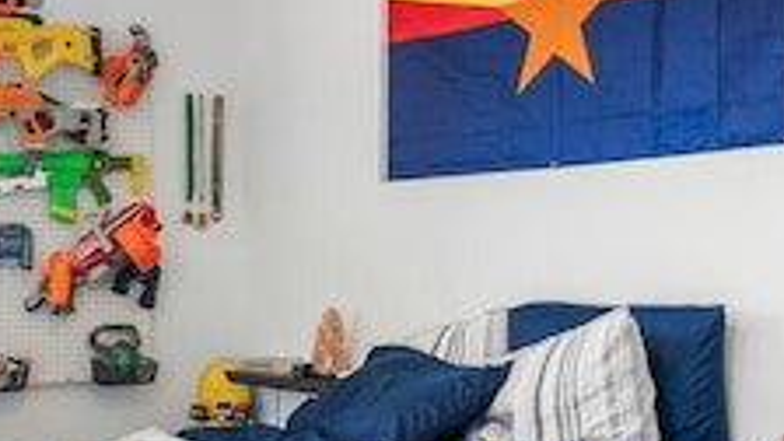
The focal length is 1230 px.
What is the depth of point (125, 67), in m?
4.703
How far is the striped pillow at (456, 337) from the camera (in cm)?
387.7
